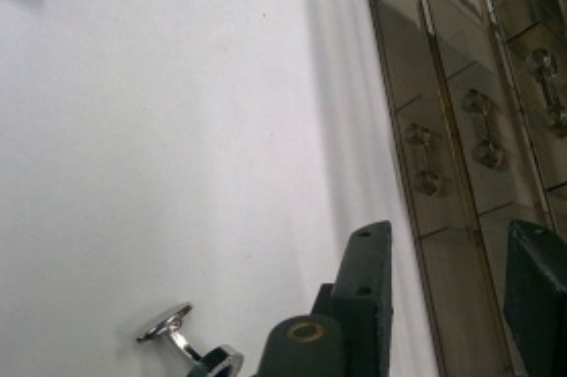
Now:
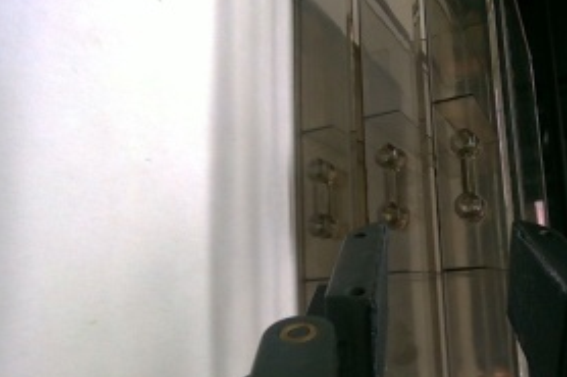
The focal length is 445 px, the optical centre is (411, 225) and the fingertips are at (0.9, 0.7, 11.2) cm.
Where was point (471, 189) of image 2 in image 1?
[555, 102]
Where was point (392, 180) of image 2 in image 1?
[481, 122]
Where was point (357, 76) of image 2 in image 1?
[435, 53]
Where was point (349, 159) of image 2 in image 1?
[440, 121]
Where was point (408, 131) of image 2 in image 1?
[490, 82]
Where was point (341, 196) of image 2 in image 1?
[439, 155]
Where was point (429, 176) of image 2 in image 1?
[518, 118]
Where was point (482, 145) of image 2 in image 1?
[559, 61]
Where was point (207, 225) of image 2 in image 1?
[326, 186]
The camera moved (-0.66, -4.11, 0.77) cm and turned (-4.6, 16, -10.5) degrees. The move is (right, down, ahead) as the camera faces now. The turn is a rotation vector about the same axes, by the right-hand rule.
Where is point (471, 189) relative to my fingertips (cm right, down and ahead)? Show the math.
In image 1: (555, 102)
Lens distortion: small
Corrected for the turn = (555, 102) rotated by (4.6, -16, 10.5) degrees = (451, 87)
Shift in y = 87 - 189 = -102 px
Pixels from centre = 87 - 225 = -138 px
Depth = (focal length × move down - pixels from centre × move ahead) / shift = (445 × (-4.11) - (-138) × 0.77) / (-102) = (-1828.95 - (-106.26)) / (-102) = -1722.69 / (-102) = 16.9 cm
Right of the camera = (x - centre x) × depth / focal length = (471 - 411) × 16.9 / 445 = 2.3 cm
Down from the camera = (y - centre y) × depth / focal length = (189 - 225) × 16.9 / 445 = -1.4 cm
Offset = (right, down, depth) - fingertips = (2.3, -1.4, 16.9) - (0.9, 0.7, 11.2) = (1.4, -2.1, 5.7) cm
Would closing now pinch that exact spot? no
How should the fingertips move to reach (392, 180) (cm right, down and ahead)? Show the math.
In image 1: (481, 122)
Lens distortion: small
Corrected for the turn = (481, 122) rotated by (4.6, -16, 10.5) degrees = (378, 88)
Shift in y = 88 - 180 = -92 px
Pixels from centre = 88 - 225 = -137 px
Depth = (focal length × move down - pixels from centre × move ahead) / shift = (445 × (-4.11) - (-137) × 0.77) / (-92) = (-1828.95 - (-105.49)) / (-92) = -1723.46 / (-92) = 18.7 cm
Right of the camera = (x - centre x) × depth / focal length = (392 - 411) × 18.7 / 445 = -0.8 cm
Down from the camera = (y - centre y) × depth / focal length = (180 - 225) × 18.7 / 445 = -1.9 cm
Offset = (right, down, depth) - fingertips = (-0.8, -1.9, 18.7) - (0.9, 0.7, 11.2) = (-1.7, -2.6, 7.5) cm
Would closing now pinch that exact spot? no
